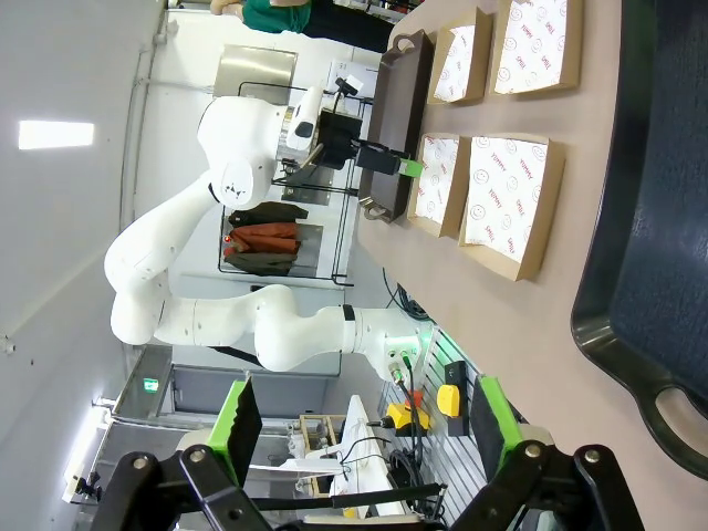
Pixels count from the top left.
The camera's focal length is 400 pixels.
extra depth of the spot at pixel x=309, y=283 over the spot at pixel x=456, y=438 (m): 3.6
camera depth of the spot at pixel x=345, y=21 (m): 2.4
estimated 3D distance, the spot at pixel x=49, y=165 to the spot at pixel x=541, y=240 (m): 2.8
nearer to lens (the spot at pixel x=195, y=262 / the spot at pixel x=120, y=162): spot at pixel x=120, y=162
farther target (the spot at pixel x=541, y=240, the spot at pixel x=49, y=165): spot at pixel x=49, y=165
